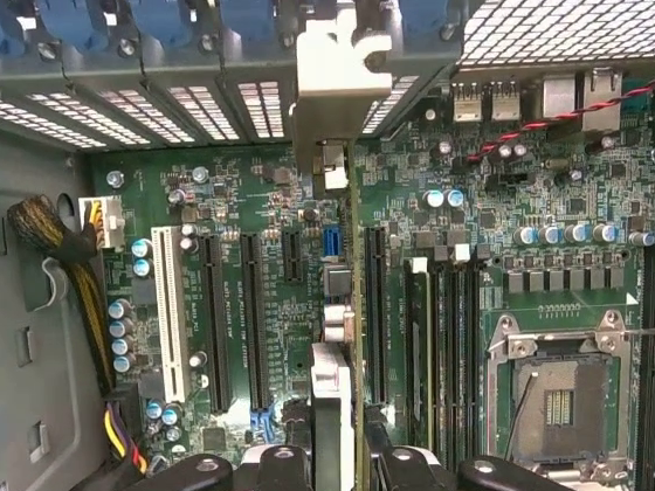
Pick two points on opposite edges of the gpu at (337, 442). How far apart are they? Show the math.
Physical span ≈ 1.2 cm
Edge pixels: (311, 443), (352, 442)
Span in the image = √((352 - 311)² + (443 - 442)²) = 41 px
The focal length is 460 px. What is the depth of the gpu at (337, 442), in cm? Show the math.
Depth = focal length · physical span / span in the image = 460 · 1.2 / 41 = 13.5 cm
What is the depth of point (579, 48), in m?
0.17
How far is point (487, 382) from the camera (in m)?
0.24
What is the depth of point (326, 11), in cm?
11.5
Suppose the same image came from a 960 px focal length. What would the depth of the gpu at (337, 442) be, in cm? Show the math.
Depth = focal length · physical span / span in the image = 960 · 1.2 / 41 = 28.1 cm
